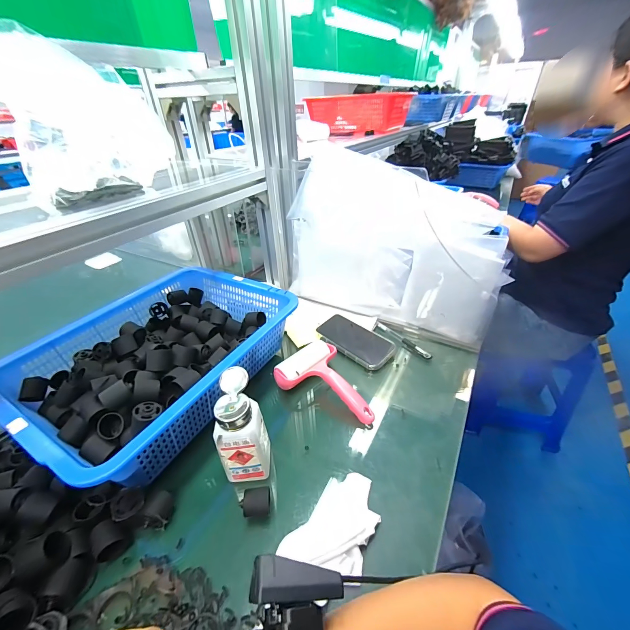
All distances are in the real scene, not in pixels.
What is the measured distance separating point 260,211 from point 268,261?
121 mm

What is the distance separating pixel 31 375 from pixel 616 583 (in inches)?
59.01

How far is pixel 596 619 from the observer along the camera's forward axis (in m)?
0.795

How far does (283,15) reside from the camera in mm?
518

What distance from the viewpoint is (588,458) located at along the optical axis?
3.488ft

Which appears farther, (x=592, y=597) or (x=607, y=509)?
(x=607, y=509)

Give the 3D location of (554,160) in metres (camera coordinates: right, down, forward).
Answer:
(1.062, -0.685, 1.323)

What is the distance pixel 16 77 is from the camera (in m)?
0.344

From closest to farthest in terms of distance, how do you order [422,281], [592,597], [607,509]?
[422,281] < [592,597] < [607,509]

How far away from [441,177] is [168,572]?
4.703 feet

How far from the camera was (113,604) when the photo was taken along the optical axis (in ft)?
1.007

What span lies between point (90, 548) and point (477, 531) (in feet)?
3.300

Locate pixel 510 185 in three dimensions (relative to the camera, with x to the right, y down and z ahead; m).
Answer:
(1.124, -0.747, 1.718)

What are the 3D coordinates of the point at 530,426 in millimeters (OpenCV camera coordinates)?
(830, 430, 1151)

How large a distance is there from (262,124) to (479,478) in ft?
4.208

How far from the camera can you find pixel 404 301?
63.1 cm

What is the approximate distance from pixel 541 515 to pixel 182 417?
4.133ft

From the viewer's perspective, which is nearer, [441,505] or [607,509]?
[441,505]

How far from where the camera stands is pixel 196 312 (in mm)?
607

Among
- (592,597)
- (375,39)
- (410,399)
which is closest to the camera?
(410,399)

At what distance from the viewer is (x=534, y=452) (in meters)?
1.126

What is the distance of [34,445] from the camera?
323 millimetres

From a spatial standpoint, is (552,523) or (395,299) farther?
(552,523)
